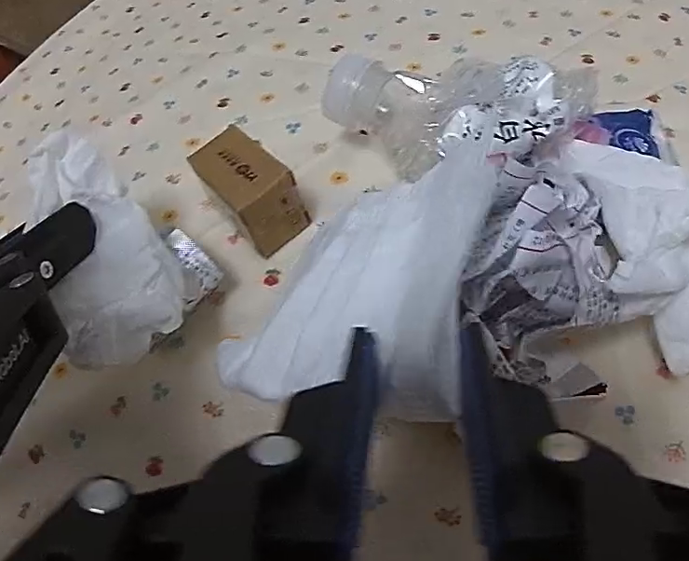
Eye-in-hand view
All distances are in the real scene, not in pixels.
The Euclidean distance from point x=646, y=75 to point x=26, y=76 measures 42.7 cm.
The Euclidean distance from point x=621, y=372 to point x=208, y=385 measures 14.5 cm.
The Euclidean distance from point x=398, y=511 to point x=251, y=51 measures 27.5 cm.
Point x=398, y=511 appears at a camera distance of 16.8 cm.
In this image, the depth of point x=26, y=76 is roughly 37.4 cm.
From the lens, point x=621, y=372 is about 17.5 cm away.
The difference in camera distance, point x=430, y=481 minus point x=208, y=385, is -3.5 cm.
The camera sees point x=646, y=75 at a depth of 25.3 cm.
